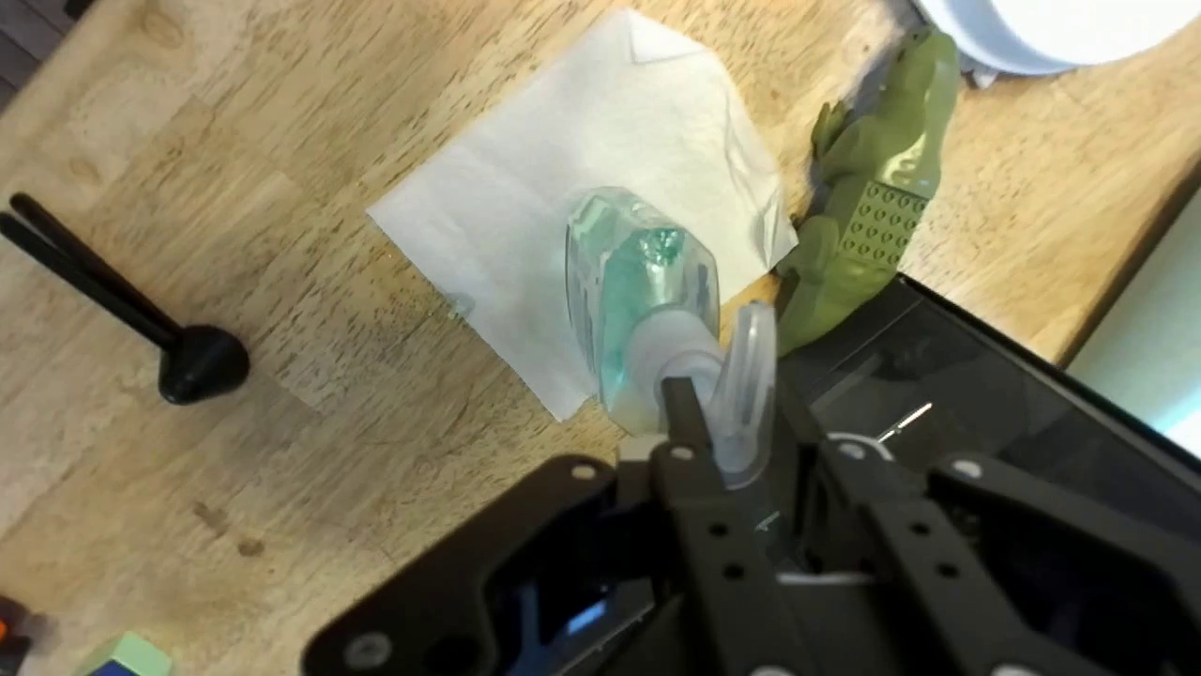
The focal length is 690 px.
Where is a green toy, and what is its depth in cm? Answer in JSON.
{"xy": [872, 206], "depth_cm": 29.5}
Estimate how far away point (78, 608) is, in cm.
36.6
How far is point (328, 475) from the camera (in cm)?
36.0
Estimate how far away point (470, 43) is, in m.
0.29
